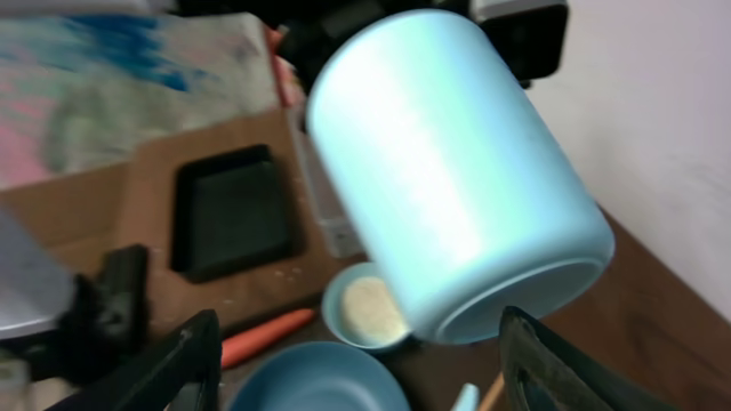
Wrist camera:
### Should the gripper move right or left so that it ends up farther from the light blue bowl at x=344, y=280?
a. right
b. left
a

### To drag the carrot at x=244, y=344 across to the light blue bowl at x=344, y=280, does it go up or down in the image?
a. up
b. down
a

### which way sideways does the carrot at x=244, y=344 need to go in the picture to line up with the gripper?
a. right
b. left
a

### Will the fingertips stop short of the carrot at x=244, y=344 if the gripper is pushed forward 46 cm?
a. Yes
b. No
b

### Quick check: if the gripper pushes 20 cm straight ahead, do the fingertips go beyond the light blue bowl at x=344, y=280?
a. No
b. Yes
a

